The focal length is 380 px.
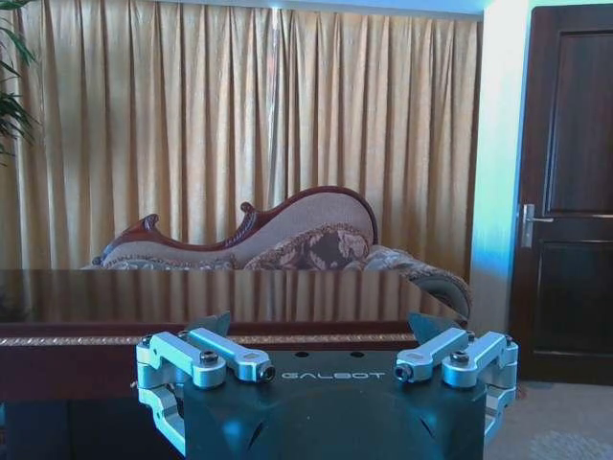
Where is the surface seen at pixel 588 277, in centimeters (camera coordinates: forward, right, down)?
(201.3, 154.9, 24.6)

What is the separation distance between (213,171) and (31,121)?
50.35 inches

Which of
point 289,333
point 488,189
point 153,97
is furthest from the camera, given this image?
point 153,97

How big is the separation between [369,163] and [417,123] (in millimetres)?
489

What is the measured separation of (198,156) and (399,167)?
4.979 ft

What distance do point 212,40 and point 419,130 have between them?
166.9cm

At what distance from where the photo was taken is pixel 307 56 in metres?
2.75

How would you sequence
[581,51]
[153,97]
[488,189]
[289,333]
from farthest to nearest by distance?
[153,97] → [488,189] → [581,51] → [289,333]

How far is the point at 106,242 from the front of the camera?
2.75m

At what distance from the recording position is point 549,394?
1.95 metres

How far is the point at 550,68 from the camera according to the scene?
76.43 inches

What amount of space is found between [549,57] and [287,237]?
1.69 meters

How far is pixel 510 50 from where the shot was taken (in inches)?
84.52

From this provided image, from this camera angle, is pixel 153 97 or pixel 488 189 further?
pixel 153 97

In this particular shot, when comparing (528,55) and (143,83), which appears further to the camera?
(143,83)

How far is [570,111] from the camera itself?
1952 millimetres

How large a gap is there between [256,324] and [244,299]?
0.14 m

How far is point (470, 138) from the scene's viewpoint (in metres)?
2.90

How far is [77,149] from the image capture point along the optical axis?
2640mm

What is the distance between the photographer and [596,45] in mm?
1908

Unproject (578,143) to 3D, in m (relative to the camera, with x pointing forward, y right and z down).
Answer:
(1.962, 1.454, -0.469)

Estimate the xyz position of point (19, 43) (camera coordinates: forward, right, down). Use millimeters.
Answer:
(2136, -1626, -1083)
